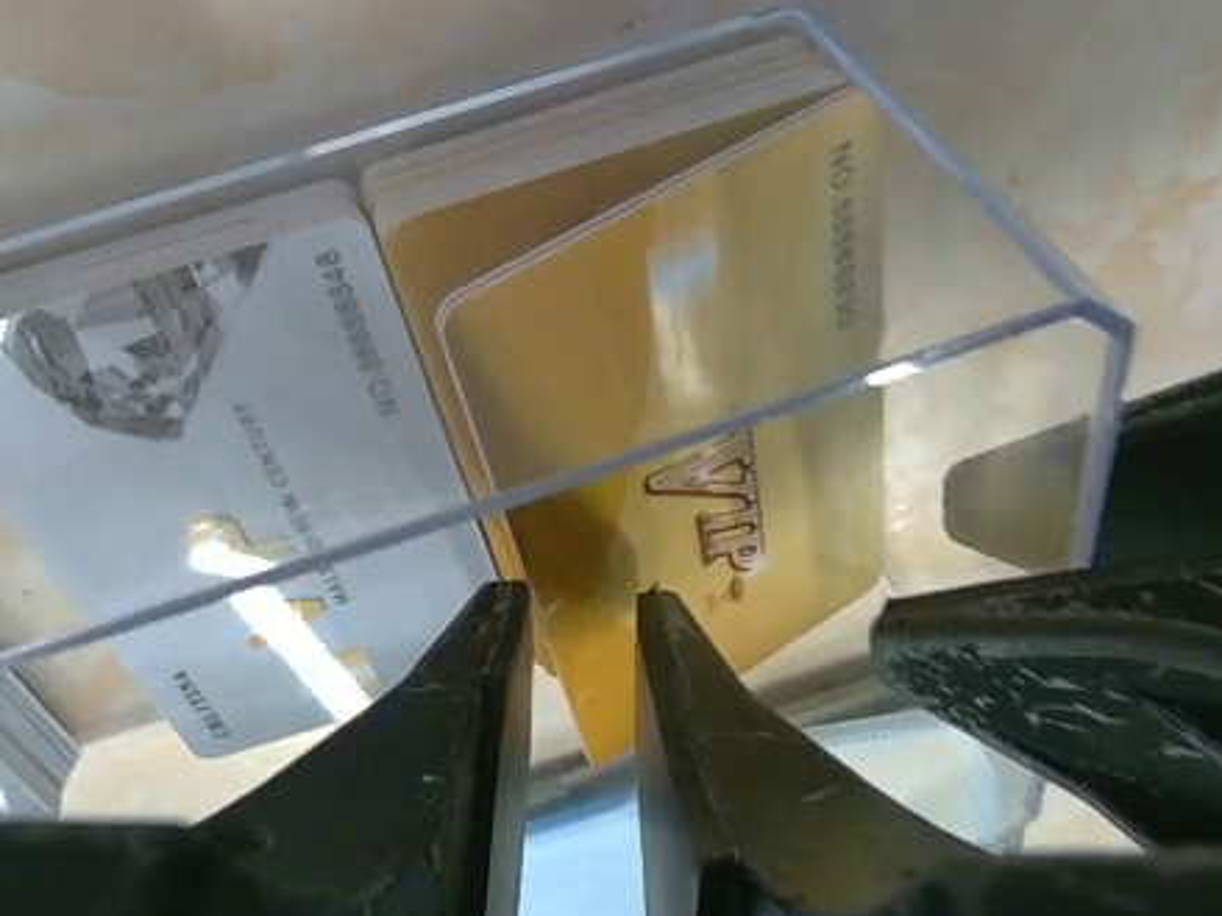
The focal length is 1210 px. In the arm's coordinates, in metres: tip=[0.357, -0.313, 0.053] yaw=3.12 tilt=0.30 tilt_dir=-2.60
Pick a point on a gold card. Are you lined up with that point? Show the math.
Gold card: at (700, 304)
Spot straight below the gripper: (564, 584)
Error right in the picture ≈ 0.016 m
Error up in the picture ≈ 0.037 m
Picture right, in the arm's axes = (cos(yaw), sin(yaw)) = (cos(3.12), sin(3.12)) = (-1.000, 0.022)
Picture up, in the arm's axes = (-sin(yaw), cos(yaw)) = (-0.022, -1.000)
Move = error right * picture right + error up * picture up = 0.016 * (-1.000, 0.022) + 0.037 * (-0.022, -1.000) = (-0.017, -0.037) m
Target = tip + move = (0.357, -0.313) + (-0.017, -0.037) = (0.340, -0.350) m
Length of the move = sqrt((-0.017)^2 + (-0.037)^2) = 0.041 m
Lined up (within 0.02 m)? 0.041 >= 0.02, so no
